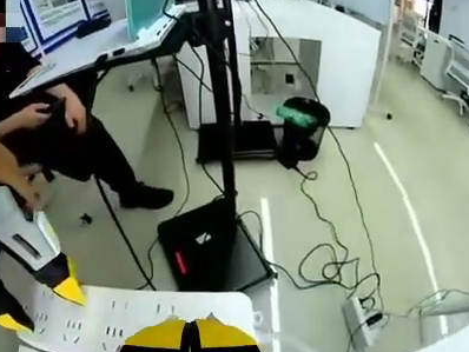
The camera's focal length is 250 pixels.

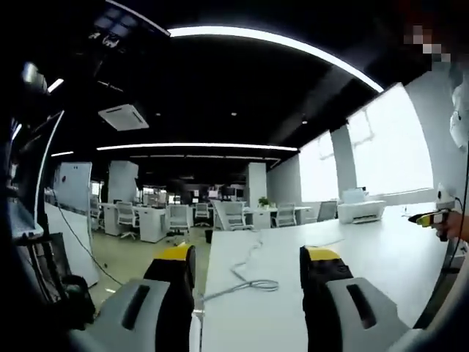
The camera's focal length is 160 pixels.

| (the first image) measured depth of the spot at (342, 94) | 143.4 cm. |
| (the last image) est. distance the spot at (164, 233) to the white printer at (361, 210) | 393.0 cm. |
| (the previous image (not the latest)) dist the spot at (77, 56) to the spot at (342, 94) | 150.7 cm. |
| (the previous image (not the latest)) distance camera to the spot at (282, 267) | 95.9 cm. |
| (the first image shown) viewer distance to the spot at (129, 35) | 24.7 cm. |
